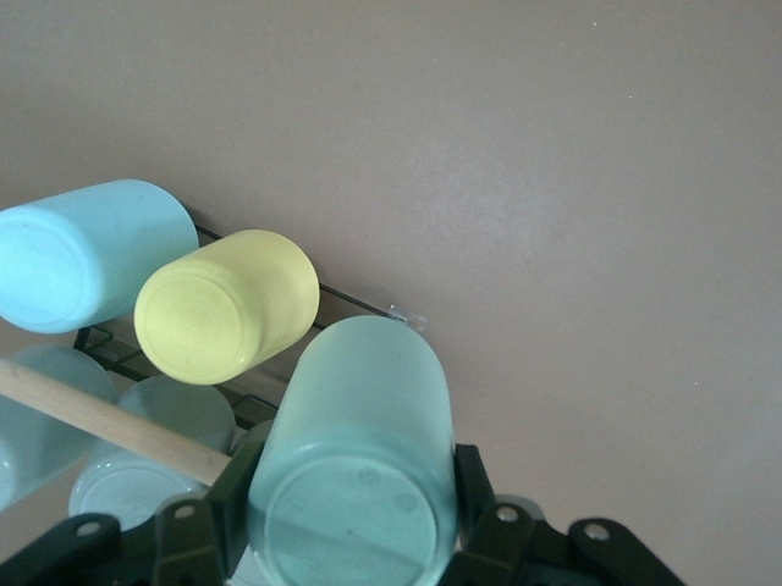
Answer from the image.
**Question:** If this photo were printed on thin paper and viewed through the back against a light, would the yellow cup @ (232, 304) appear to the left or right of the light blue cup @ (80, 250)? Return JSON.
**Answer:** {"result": "left"}

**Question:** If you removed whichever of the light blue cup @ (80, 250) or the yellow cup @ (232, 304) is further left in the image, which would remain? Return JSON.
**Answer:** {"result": "the yellow cup"}

